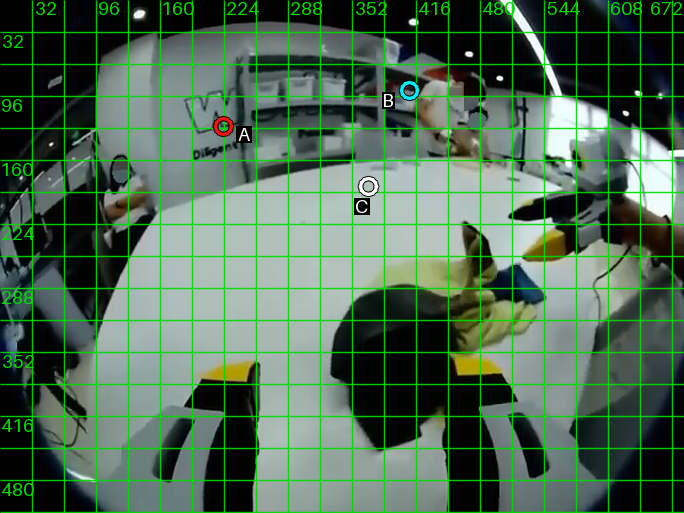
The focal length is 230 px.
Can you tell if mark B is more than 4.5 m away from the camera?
No

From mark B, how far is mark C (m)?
Around 3.31 m.

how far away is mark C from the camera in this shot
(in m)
It's roughly 0.75 m from the lens.

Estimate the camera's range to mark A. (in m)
About 1.92 m.

